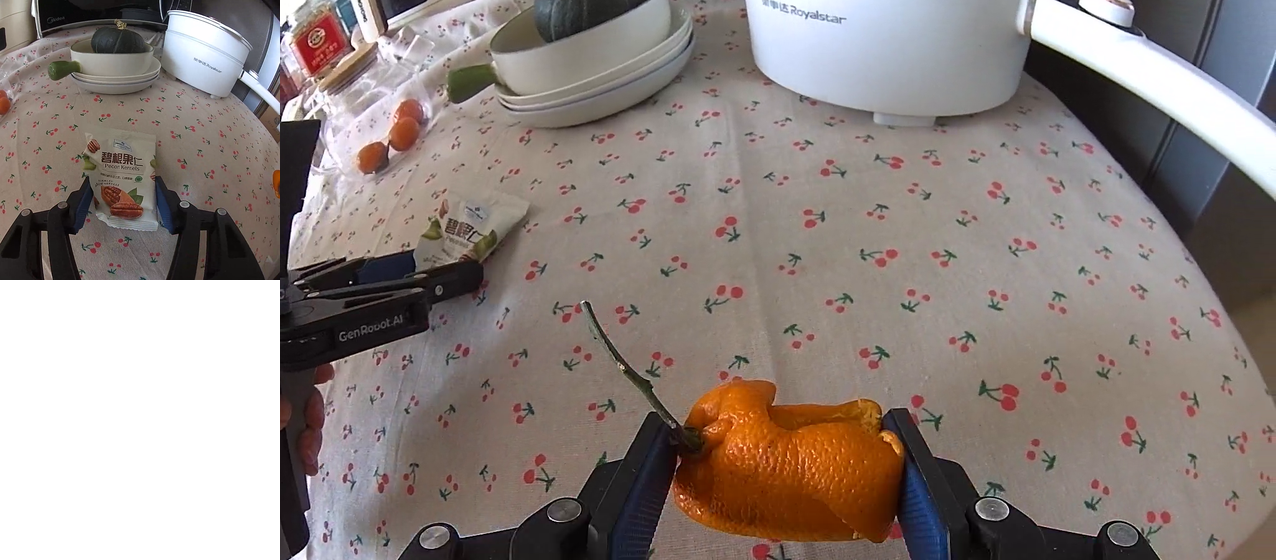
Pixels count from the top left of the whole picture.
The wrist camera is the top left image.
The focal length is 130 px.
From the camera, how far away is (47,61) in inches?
8.92

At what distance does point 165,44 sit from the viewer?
0.867 ft

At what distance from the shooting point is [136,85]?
19.2 centimetres

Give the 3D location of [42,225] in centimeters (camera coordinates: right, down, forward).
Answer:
(-5.7, 5.1, 5.0)

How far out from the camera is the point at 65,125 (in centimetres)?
15.8

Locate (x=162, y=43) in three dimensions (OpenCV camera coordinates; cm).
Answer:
(9.3, -34.7, 37.9)

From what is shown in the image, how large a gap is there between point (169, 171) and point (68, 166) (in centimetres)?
11.2

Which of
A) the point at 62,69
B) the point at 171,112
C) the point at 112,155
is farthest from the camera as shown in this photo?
the point at 171,112

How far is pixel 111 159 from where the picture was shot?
114mm

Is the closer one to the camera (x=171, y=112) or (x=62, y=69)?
(x=62, y=69)

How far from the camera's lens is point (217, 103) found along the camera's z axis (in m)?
0.268

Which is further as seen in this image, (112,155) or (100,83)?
(100,83)

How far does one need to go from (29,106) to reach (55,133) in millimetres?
108

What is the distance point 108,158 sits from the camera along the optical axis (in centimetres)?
11.4

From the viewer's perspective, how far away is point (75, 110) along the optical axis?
0.178 m

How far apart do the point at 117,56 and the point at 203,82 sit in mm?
196

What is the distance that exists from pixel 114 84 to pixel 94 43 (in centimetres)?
9.5
